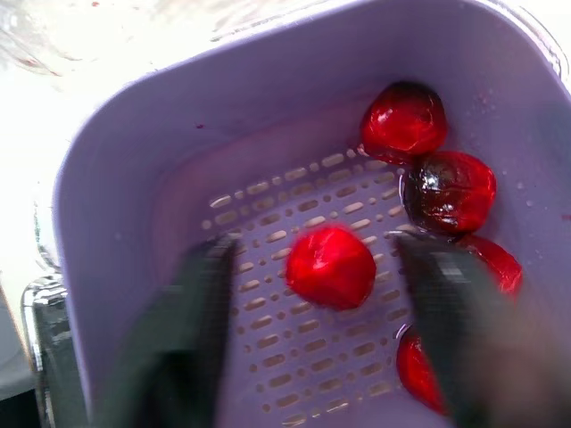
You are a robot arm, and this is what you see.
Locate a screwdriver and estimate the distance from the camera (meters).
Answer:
I don't see any screwdriver in this image.
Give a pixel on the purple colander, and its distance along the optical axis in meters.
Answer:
133,178, 0.125 m
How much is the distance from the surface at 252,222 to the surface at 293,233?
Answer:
Best guess: 0.018 m.
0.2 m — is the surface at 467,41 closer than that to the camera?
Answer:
yes
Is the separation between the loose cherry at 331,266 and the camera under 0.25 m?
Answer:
yes
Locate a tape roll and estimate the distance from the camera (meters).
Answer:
The camera can't see the tape roll from here.
